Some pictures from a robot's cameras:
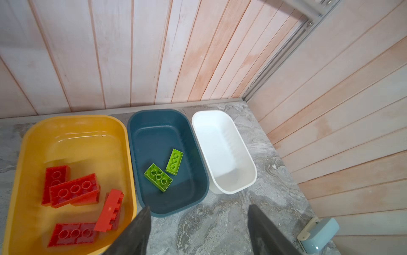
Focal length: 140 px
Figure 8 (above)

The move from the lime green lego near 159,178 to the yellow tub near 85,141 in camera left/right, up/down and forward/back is 0.166 meters to the left, 0.085 meters up and 0.020 meters back.
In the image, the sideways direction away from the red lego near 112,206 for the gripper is right.
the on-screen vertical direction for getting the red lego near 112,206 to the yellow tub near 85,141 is up
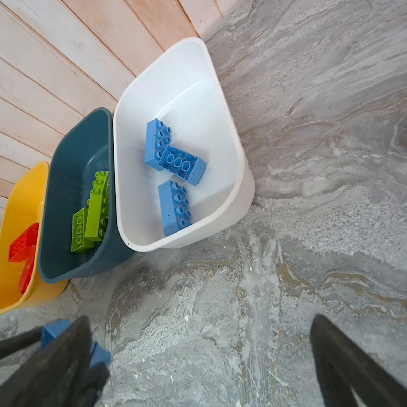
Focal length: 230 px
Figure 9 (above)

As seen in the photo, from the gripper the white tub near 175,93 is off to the left.
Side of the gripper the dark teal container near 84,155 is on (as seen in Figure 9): left
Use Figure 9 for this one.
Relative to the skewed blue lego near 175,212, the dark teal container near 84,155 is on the left in the image.
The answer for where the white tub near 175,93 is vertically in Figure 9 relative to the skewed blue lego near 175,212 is up.
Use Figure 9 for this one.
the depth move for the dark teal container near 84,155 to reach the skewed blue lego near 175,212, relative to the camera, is closer
